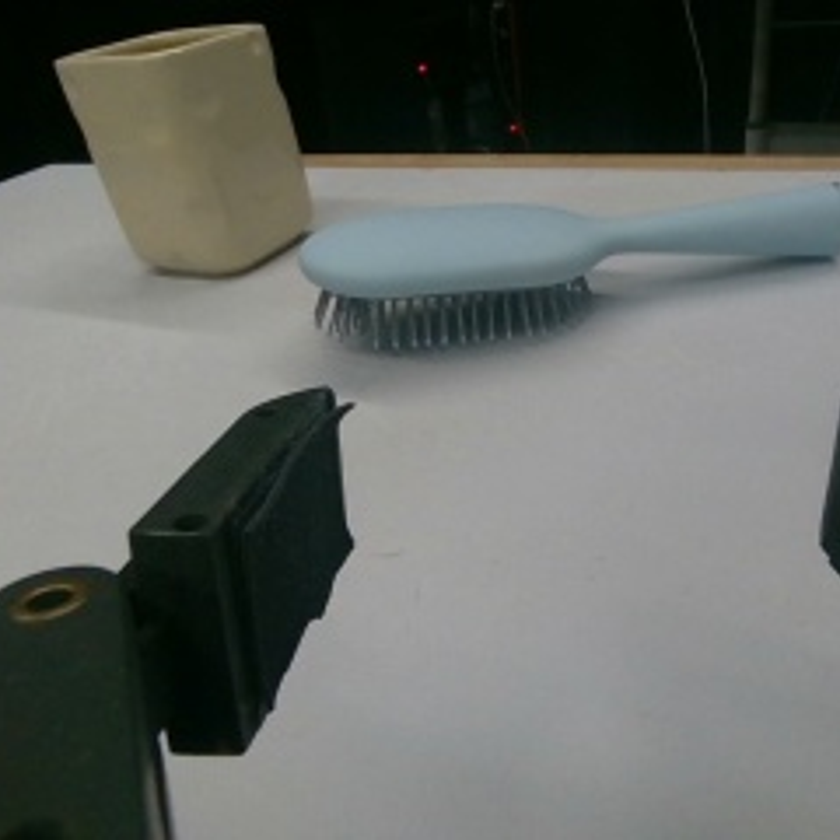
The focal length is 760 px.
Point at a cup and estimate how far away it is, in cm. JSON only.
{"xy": [176, 103], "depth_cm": 33.9}
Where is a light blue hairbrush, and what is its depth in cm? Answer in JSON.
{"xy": [456, 274], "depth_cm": 27.0}
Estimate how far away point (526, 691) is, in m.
0.17
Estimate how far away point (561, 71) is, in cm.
176.1
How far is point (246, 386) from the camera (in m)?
0.29
